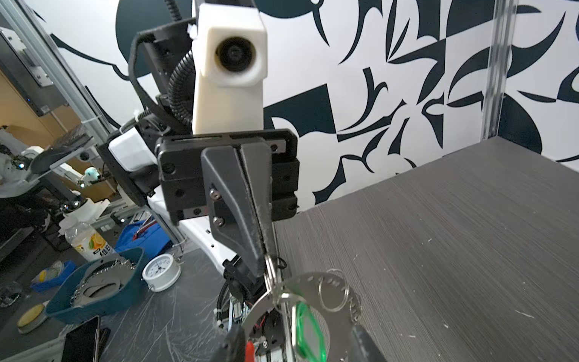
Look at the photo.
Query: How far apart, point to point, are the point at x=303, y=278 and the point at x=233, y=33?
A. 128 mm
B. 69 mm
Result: A
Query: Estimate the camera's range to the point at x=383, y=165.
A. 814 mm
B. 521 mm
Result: A
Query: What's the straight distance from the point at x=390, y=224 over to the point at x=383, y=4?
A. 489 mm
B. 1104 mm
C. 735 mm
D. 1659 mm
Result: A
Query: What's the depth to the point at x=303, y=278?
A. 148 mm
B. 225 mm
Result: A
